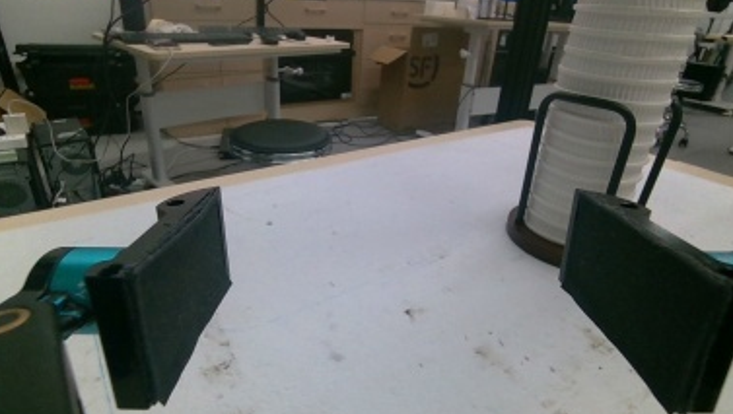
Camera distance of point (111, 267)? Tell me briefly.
The distance between the lens and point (111, 267) is 6.3 centimeters.
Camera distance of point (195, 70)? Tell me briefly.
The distance between the lens and point (195, 70) is 203.6 centimeters.
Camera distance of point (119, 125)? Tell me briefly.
The distance between the lens and point (119, 125) is 211.0 centimeters.
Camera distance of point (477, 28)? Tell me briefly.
The distance between the lens and point (477, 28) is 215.9 centimeters.
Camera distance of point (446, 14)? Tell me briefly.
The distance between the lens and point (446, 14) is 226.0 centimeters.
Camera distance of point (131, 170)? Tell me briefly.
The distance between the lens and point (131, 170) is 182.4 centimeters.
